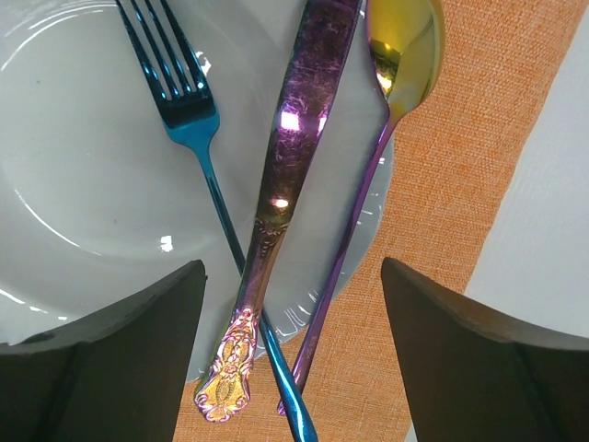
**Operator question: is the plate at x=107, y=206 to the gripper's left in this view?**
yes

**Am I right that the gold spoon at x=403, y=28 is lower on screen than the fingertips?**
No.

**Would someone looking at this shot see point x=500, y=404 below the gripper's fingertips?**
Yes.

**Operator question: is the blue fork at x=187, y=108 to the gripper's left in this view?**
yes

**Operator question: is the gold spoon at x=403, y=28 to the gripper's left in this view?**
no

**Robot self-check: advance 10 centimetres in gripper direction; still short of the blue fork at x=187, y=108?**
no

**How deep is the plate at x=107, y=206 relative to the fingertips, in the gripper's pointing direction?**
Roughly 2.9 centimetres.

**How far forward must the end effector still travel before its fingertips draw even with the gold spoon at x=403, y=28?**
Around 5.1 centimetres forward.

